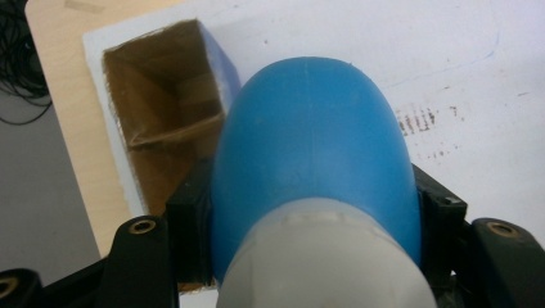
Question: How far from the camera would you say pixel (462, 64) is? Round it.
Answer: 16 in

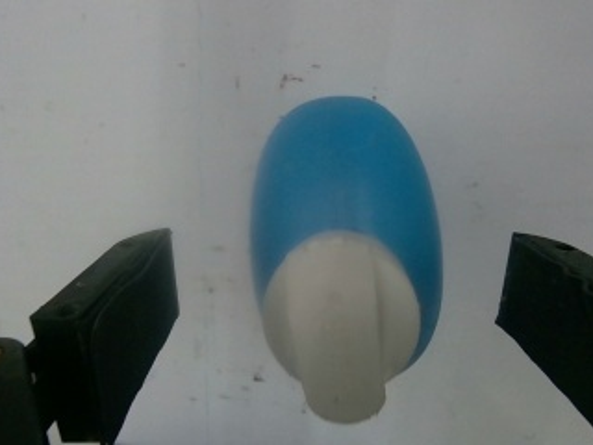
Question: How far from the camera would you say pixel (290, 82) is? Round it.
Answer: 10 in

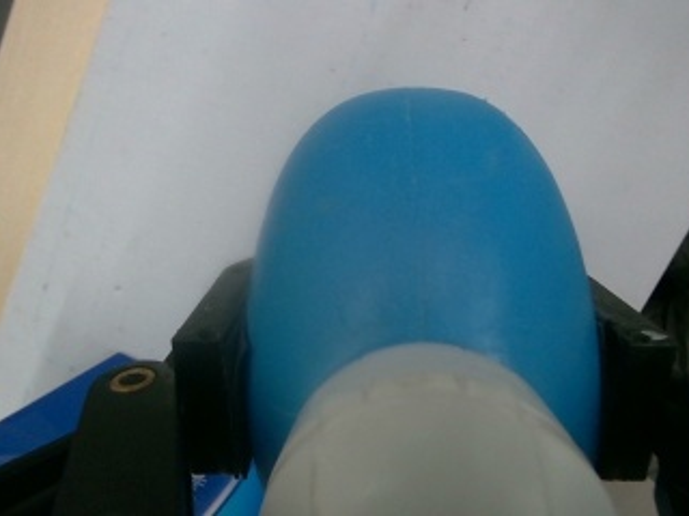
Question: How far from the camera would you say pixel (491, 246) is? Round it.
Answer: 3 in

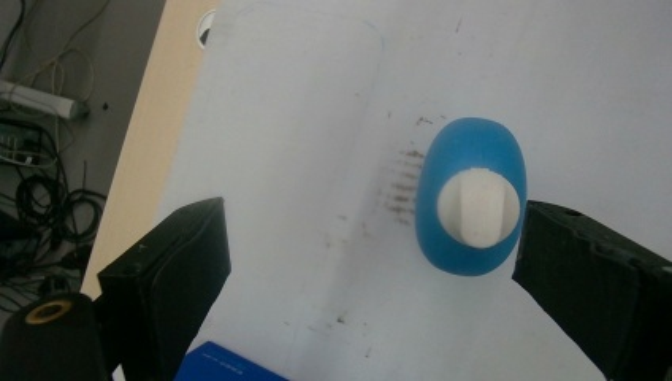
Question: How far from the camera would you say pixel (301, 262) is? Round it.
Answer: 14 in

